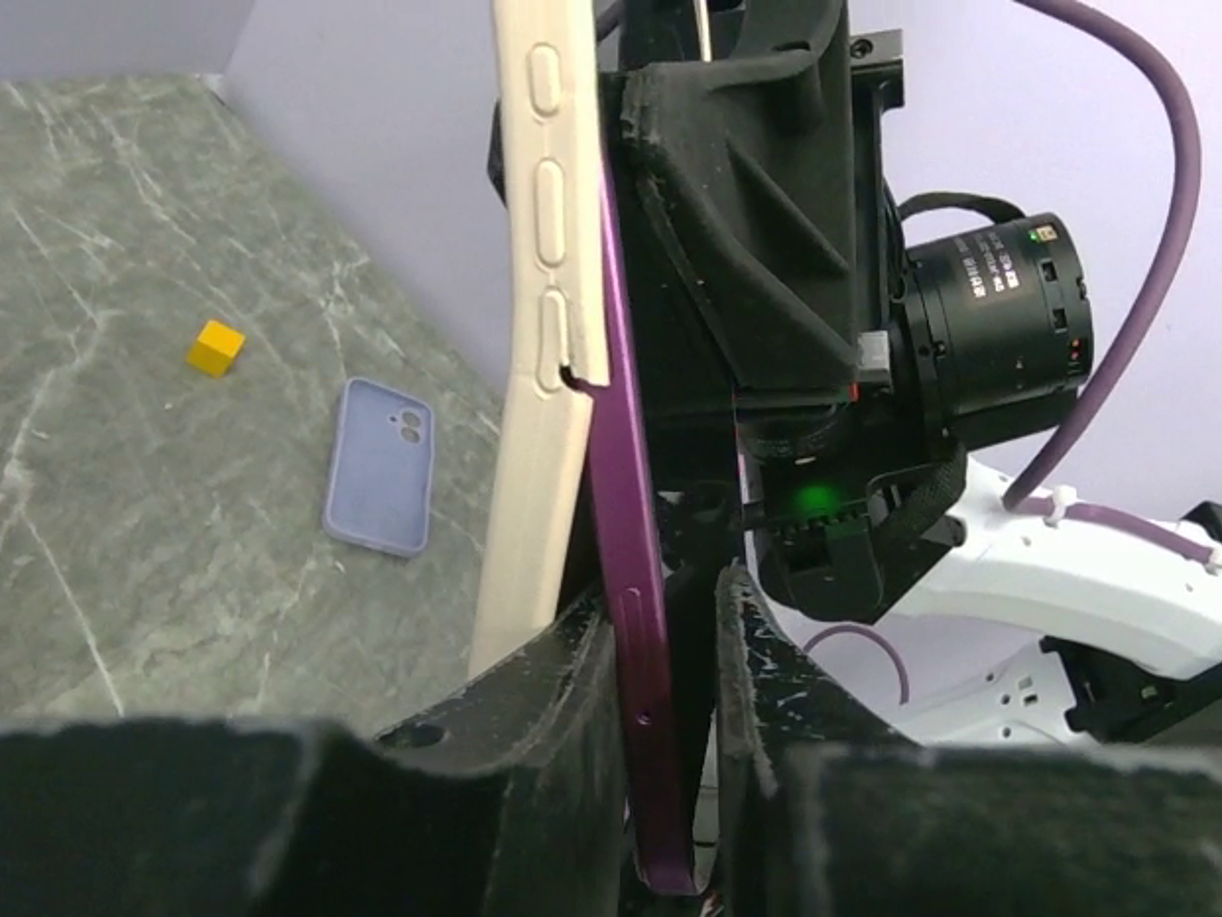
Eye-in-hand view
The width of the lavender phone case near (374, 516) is 8 cm.
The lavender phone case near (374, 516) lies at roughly 63 cm from the camera.
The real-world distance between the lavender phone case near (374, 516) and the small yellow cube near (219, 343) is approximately 16 cm.
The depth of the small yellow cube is 59 cm.
